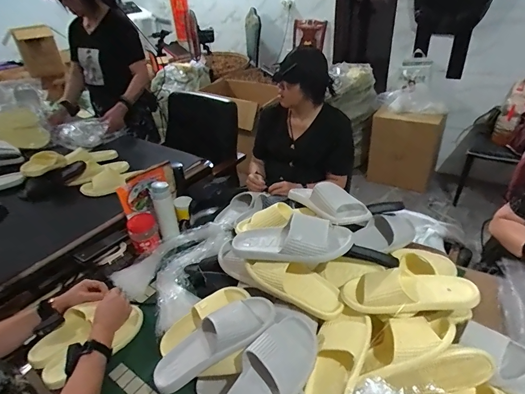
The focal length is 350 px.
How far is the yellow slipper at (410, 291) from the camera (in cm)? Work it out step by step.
Edges: (340, 295), (477, 287)
Physical size across the line of sight ≈ 29.3 cm
Size in pixels = √((477 - 340)² + (295 - 287)²) = 137 px
Distance = focal length × physical size / size in pixels = 350 × 29.3 / 137 = 74.9 cm
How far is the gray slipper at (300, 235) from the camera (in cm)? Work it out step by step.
Edges: (235, 236), (353, 244)
Physical size across the line of sight ≈ 27.0 cm
Size in pixels = √((353 - 235)² + (244 - 236)²) = 118 px
Distance = focal length × physical size / size in pixels = 350 × 27.0 / 118 = 80.1 cm
